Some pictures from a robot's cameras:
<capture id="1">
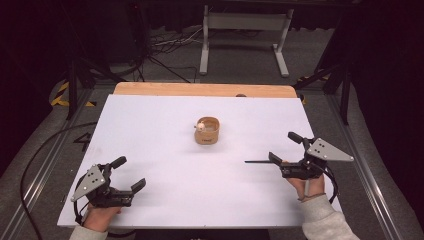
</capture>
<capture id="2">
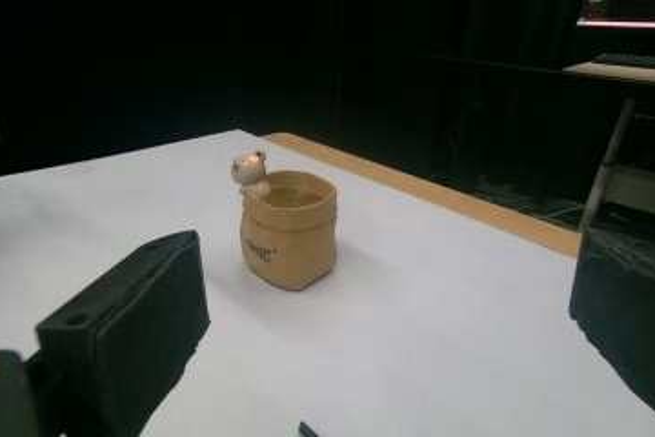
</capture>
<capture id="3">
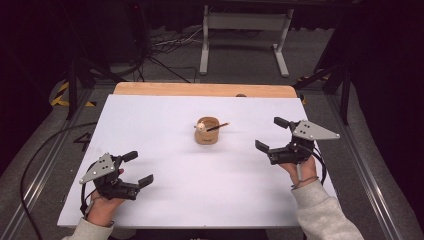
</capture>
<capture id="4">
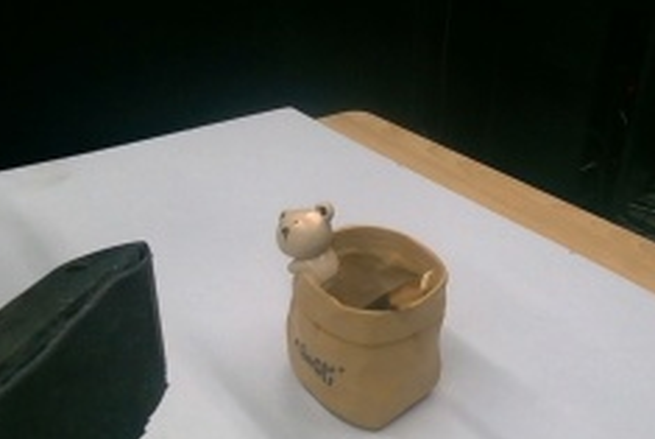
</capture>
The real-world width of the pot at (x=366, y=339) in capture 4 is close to 8 centimeters.
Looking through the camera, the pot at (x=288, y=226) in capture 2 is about 30 centimeters away.
